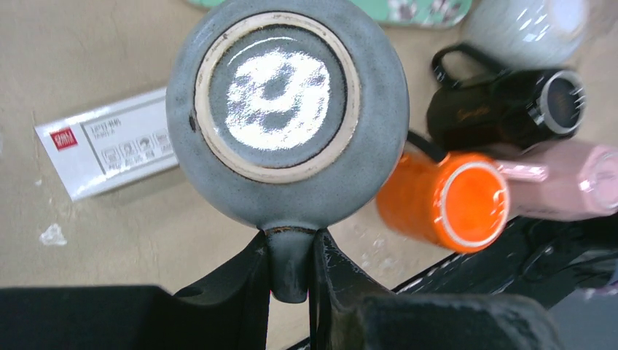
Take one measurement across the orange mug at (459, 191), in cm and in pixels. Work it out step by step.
Physical size ~ 7.8 cm
Opposite edges: (445, 247), (470, 153)
Size in pixels = sqrt((470 - 445)**2 + (247 - 153)**2) = 97 px
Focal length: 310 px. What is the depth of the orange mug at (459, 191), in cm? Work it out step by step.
Depth = focal length * physical size / size in pixels = 310 * 7.8 / 97 = 24.9 cm
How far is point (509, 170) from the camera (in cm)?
28.0
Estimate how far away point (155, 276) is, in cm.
25.9
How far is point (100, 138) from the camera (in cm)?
21.4
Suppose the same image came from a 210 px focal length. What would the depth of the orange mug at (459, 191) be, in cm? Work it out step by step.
Depth = focal length * physical size / size in pixels = 210 * 7.8 / 97 = 16.9 cm
